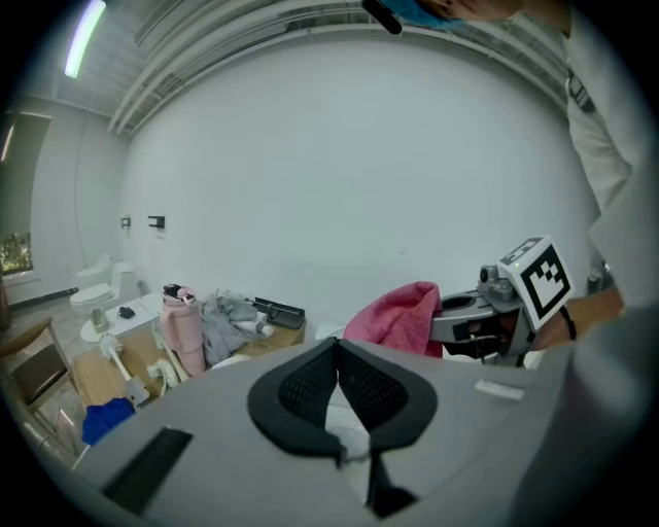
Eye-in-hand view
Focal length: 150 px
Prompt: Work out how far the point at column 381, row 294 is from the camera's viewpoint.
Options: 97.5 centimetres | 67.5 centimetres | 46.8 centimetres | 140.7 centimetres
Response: 67.5 centimetres

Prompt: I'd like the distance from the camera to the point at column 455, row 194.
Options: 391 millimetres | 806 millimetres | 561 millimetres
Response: 561 millimetres

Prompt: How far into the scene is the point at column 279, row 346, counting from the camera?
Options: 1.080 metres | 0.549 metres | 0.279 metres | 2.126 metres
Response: 0.549 metres

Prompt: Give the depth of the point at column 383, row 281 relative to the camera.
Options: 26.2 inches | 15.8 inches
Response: 26.2 inches

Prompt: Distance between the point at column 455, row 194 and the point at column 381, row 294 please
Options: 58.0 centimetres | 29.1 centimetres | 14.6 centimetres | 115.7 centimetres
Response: 58.0 centimetres

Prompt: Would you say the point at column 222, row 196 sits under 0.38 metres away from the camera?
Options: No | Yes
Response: No

